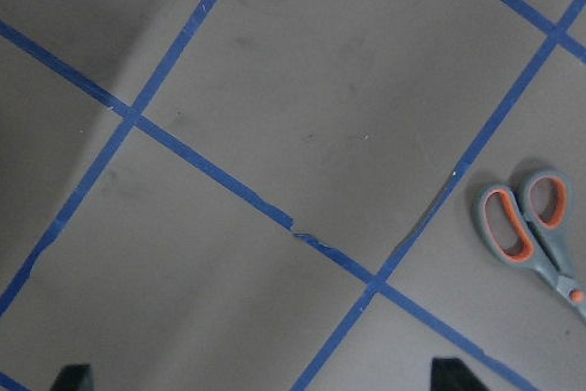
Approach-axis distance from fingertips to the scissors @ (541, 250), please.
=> 0.278 metres
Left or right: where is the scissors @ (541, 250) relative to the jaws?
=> right
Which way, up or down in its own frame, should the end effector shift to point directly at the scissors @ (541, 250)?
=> down
